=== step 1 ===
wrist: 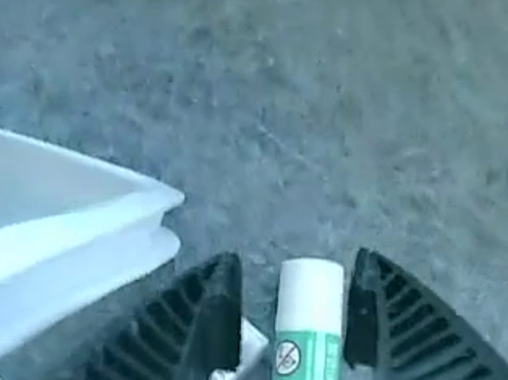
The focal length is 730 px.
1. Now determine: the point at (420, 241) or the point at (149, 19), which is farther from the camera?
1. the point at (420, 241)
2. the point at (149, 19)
2
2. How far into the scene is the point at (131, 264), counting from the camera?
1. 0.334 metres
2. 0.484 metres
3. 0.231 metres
3
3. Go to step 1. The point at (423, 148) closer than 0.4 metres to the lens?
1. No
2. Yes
2
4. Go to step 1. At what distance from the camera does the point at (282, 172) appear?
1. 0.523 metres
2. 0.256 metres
2
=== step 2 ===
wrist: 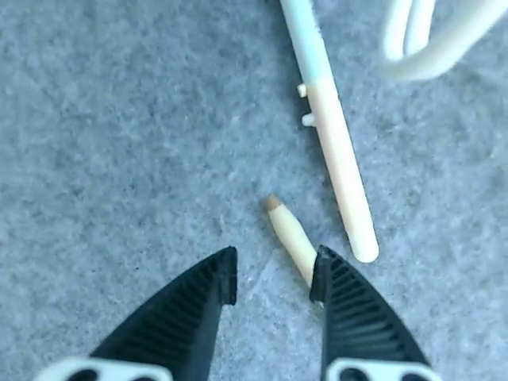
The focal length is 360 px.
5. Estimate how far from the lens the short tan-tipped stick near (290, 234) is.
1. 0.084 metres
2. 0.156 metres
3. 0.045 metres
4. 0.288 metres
2
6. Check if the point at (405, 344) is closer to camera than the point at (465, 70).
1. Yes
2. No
1
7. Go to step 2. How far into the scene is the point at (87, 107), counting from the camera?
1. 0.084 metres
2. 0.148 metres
2
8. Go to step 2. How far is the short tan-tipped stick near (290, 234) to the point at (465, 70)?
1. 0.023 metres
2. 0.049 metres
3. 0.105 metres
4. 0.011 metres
3
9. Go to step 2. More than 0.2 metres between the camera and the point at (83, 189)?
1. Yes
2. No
2
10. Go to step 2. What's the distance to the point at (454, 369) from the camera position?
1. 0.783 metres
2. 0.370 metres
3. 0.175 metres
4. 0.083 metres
3
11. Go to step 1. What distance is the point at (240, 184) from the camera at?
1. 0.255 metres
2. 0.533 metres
1
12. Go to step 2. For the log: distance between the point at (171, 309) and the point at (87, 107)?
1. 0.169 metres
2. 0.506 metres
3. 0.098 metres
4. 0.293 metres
3
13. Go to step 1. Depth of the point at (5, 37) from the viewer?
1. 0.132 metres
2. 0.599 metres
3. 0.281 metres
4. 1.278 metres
3
